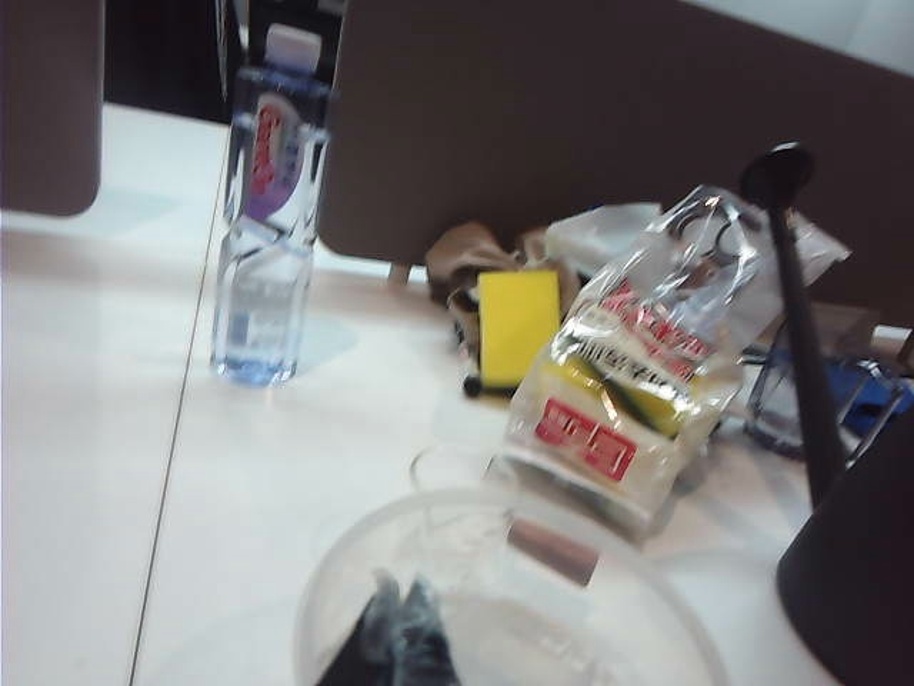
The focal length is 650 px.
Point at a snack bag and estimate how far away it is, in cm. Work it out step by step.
Location: (620, 400)
Edge pixels: (579, 295), (734, 395)
Size in pixels = sqrt((734 - 579)**2 + (395 - 295)**2) = 184 px
Real size ~ 12.8 cm
Depth = focal length * real size / size in pixels = 650 * 12.8 / 184 = 45.2 cm
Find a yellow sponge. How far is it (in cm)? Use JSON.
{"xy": [519, 300], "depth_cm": 55.1}
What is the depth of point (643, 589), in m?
0.297
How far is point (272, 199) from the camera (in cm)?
41.2
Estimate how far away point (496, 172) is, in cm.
67.5
